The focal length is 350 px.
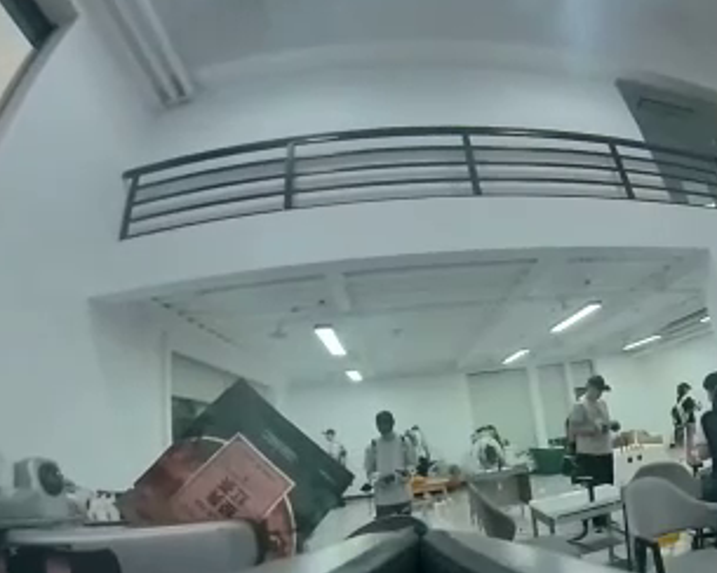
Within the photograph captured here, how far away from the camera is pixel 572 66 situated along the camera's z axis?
383.8 cm

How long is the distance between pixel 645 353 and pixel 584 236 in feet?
19.466

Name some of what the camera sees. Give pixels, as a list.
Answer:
- tea bag [215,477]

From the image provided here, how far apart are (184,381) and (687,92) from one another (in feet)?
26.550

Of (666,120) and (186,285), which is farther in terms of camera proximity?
(666,120)

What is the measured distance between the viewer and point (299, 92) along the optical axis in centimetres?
387.7

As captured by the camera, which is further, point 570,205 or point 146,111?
point 146,111

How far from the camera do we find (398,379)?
6590mm

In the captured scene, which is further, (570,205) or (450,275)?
(450,275)

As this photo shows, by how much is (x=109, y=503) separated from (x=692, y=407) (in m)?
9.135

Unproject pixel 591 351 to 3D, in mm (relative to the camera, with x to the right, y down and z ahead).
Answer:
(4759, 1197, 6221)

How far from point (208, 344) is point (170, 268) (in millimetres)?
2272

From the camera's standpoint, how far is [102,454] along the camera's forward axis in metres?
2.529

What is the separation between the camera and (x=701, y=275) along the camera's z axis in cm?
259.6

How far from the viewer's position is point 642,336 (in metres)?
5.736

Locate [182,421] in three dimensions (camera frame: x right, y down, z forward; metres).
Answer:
(-2.298, 1.627, 4.167)

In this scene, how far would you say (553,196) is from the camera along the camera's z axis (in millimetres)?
2808

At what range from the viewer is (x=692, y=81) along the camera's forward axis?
11.664 ft
